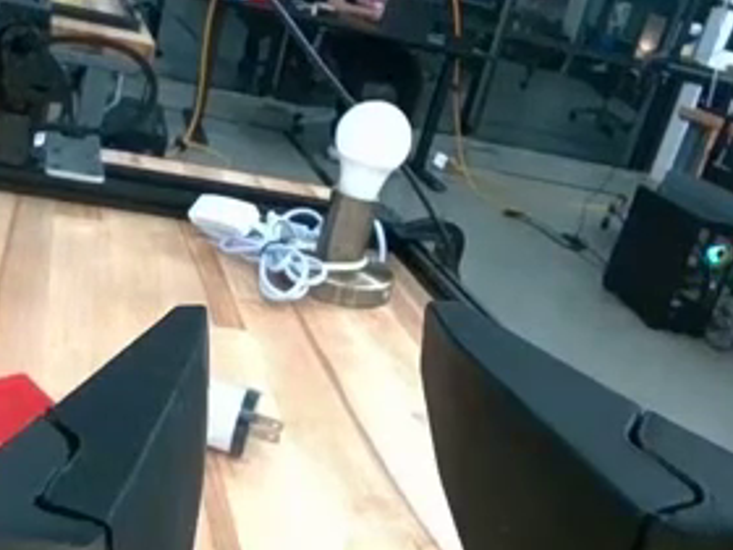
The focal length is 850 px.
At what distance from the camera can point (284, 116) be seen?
432.1 centimetres

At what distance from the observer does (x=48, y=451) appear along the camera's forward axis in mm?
67

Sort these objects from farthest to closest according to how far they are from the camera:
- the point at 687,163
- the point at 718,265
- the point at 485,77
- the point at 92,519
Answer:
the point at 485,77
the point at 687,163
the point at 718,265
the point at 92,519

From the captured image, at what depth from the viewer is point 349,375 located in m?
0.564

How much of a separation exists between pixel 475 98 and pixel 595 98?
65.2 cm

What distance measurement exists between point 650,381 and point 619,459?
2.872 meters

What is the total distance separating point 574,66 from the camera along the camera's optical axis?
4.571 m

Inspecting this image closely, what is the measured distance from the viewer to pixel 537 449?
0.079m

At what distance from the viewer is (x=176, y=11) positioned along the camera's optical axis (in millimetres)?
3756

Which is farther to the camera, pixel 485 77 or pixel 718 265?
pixel 485 77

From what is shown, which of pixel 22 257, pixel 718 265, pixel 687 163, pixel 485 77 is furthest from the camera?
pixel 485 77

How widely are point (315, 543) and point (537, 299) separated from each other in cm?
289.3

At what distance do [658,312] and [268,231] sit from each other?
9.373ft

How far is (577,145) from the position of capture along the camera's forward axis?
15.460 ft

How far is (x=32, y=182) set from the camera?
699 millimetres

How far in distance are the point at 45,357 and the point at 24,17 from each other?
0.307 metres

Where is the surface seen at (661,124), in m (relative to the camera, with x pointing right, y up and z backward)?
(1.552, 0.811, -4.741)

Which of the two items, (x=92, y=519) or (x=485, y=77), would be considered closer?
(x=92, y=519)

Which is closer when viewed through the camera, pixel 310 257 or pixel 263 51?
pixel 310 257

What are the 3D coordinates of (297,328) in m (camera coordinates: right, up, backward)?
(-0.050, -0.037, -0.606)

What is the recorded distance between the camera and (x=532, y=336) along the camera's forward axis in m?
2.865

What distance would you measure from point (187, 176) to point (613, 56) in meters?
4.183

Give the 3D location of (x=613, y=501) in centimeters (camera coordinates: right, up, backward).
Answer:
(1.8, -1.7, -6.8)
